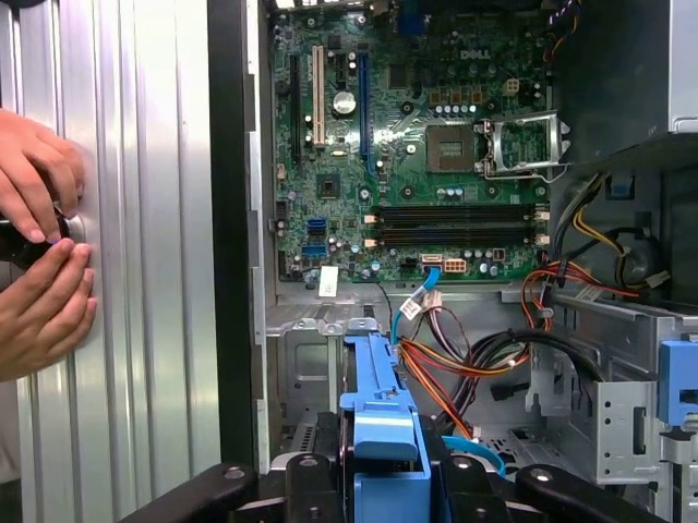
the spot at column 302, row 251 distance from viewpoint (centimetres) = 38.8
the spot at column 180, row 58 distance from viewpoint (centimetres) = 40.3
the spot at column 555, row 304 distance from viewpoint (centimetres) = 36.2
